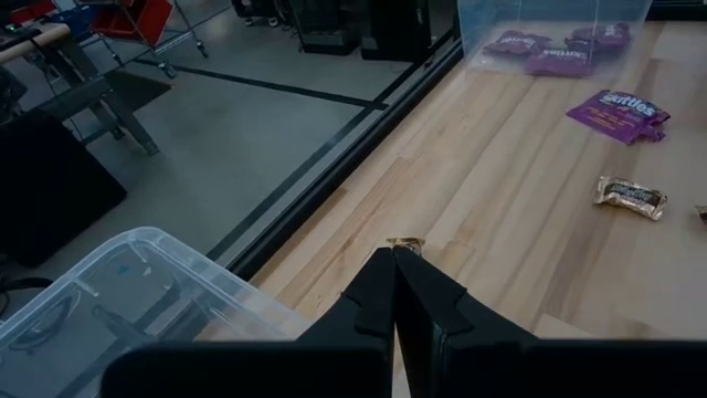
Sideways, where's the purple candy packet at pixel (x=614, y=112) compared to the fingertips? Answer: Best guess: 28.0 cm to the right.
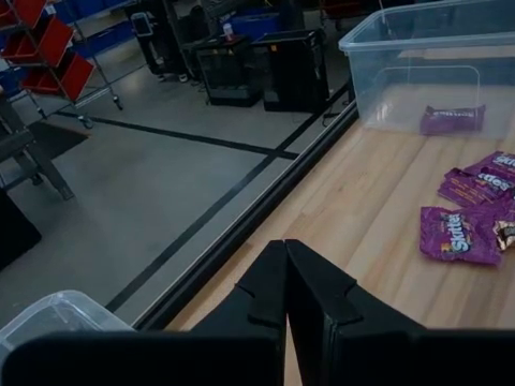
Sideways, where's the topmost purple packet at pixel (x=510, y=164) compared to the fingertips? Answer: Best guess: 30.4 cm to the right.
